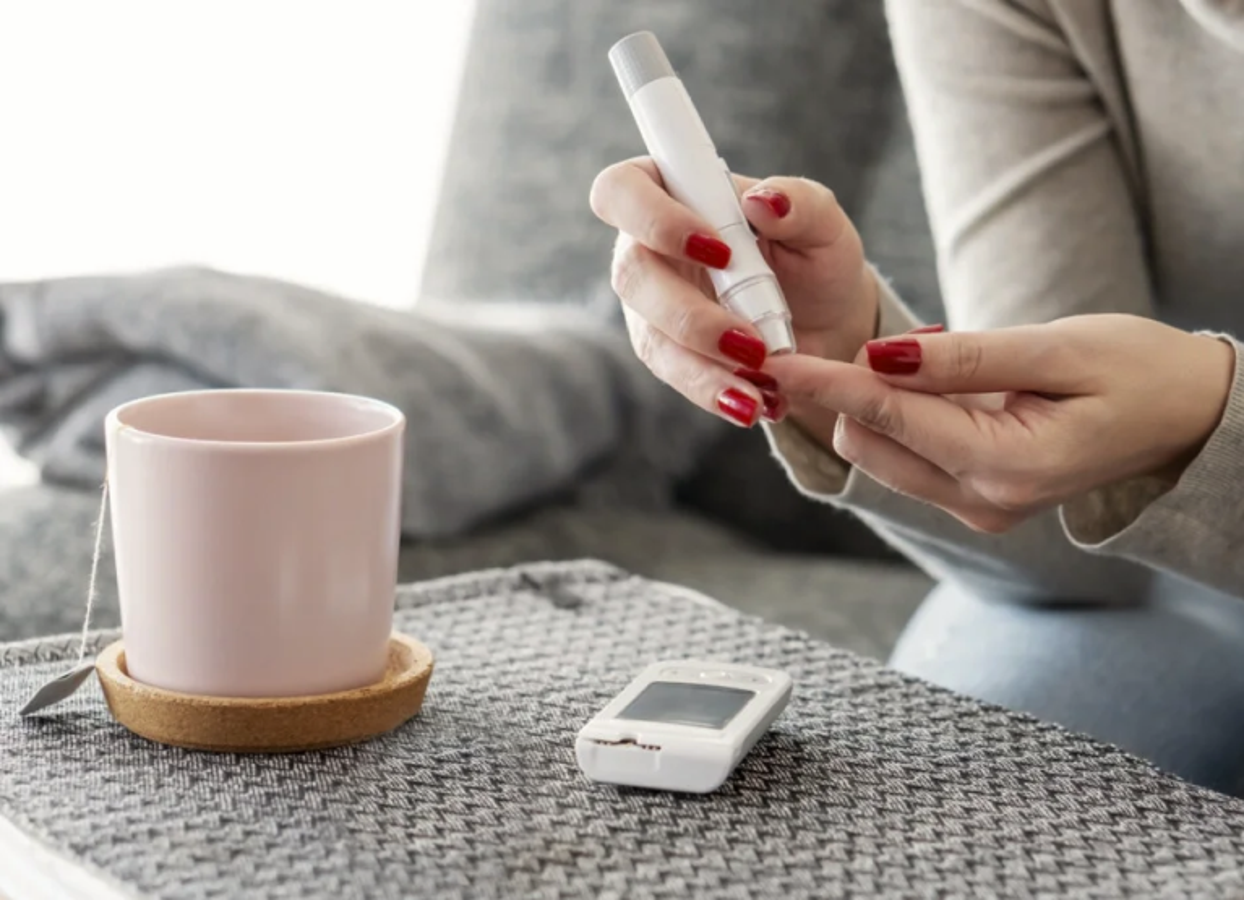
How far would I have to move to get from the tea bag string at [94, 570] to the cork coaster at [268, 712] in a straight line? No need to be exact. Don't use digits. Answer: Three inches
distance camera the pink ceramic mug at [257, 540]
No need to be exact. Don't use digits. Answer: Twenty-four inches
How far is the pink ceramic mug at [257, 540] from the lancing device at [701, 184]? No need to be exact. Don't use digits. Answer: Seven inches
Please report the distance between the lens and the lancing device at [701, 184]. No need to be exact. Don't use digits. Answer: Twenty-seven inches
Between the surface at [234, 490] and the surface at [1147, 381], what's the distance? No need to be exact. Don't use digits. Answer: Eleven inches
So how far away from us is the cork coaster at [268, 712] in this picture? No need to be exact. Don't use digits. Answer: Twenty-four inches
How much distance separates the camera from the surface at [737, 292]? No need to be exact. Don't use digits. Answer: Twenty-seven inches
